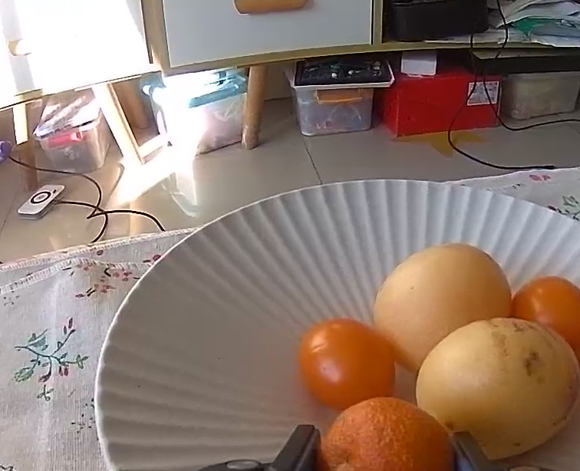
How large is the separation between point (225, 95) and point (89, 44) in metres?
0.28

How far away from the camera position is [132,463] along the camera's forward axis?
0.463ft

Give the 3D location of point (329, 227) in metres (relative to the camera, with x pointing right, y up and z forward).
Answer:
(0.017, 0.004, 0.250)

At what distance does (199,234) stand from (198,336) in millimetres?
49

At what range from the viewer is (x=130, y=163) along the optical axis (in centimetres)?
109.1

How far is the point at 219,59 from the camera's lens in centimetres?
97.9

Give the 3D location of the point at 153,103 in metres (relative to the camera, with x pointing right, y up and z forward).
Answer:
(-0.283, 0.272, 1.133)

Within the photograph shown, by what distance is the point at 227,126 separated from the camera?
1.11 m

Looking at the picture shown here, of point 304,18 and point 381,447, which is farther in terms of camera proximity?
point 304,18

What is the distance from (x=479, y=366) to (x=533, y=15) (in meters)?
1.06

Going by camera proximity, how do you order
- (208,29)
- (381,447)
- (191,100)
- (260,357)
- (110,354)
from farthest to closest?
(191,100), (208,29), (260,357), (110,354), (381,447)

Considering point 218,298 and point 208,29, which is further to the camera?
point 208,29

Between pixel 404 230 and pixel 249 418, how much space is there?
4.49 inches

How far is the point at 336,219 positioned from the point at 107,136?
3.159 ft

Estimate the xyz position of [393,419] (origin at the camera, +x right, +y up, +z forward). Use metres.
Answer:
(0.025, -0.045, 0.132)

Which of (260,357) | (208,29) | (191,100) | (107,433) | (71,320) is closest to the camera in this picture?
(107,433)

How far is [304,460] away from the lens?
0.397 feet

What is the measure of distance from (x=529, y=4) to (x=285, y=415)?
3.580 ft

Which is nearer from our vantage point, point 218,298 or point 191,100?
point 218,298

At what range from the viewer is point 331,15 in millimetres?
961

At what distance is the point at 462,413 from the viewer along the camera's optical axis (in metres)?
0.15

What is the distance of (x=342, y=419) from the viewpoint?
0.14 meters

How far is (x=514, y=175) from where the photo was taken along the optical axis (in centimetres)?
33.6
